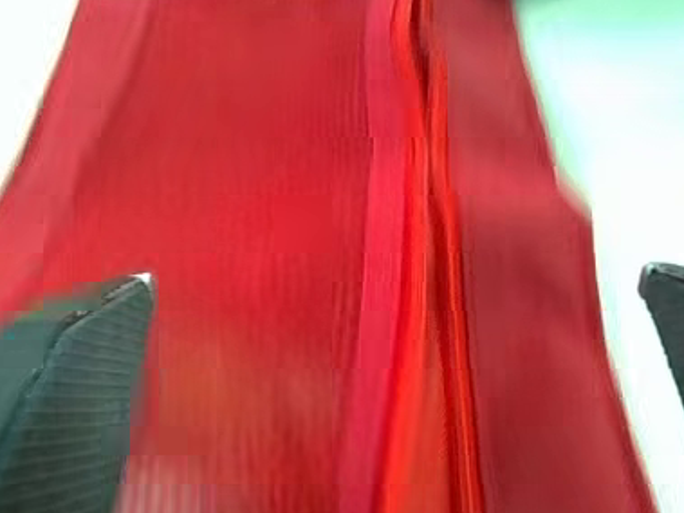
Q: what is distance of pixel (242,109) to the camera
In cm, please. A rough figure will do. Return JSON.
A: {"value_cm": 23}
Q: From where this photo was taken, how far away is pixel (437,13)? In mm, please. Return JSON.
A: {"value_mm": 247}
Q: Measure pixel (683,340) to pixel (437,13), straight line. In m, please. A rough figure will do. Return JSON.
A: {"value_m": 0.18}
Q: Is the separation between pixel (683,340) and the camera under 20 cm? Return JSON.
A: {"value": true}
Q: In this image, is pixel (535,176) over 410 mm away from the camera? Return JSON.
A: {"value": false}
